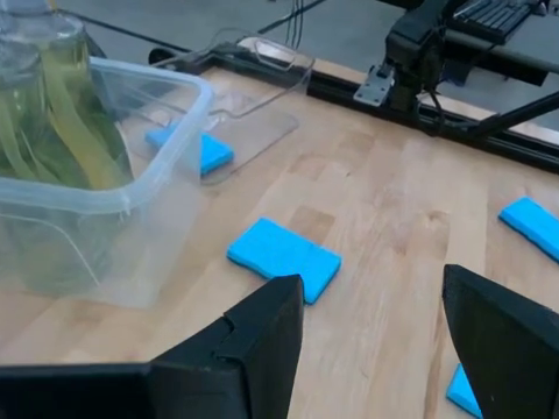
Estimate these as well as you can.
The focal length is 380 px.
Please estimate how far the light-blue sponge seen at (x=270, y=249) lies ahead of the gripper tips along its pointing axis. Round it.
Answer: 26 cm.
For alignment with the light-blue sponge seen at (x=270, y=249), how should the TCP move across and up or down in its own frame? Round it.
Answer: Left: 8 cm, down: 11 cm.
